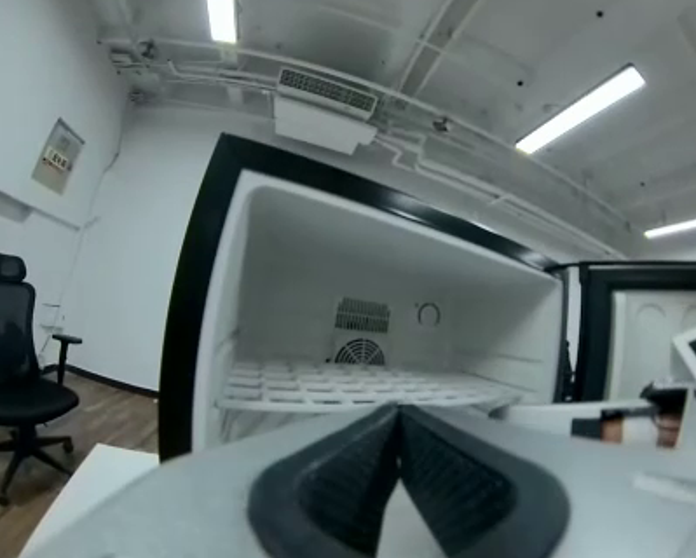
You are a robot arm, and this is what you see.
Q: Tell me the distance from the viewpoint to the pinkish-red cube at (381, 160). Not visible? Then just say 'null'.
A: null
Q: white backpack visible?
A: no
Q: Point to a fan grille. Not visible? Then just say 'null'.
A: (360, 349)
